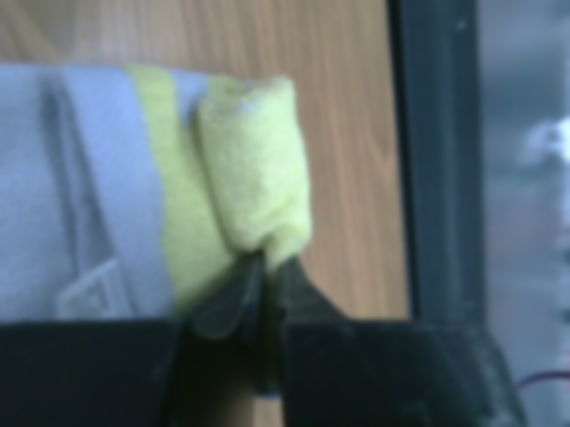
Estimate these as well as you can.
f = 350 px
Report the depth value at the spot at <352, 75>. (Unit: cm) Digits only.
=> 19.8
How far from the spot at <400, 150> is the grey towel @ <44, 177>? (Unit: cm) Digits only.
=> 20.7
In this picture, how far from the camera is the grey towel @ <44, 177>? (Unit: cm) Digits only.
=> 9.4
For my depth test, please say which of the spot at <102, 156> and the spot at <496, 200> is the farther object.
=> spot at <496, 200>
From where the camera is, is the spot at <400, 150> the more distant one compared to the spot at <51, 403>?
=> yes
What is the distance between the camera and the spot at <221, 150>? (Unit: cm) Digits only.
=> 11.5
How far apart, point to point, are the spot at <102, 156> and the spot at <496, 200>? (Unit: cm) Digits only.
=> 38.3
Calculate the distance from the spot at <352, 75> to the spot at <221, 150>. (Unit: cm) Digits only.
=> 11.7
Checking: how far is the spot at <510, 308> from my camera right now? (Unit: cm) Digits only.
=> 42.0
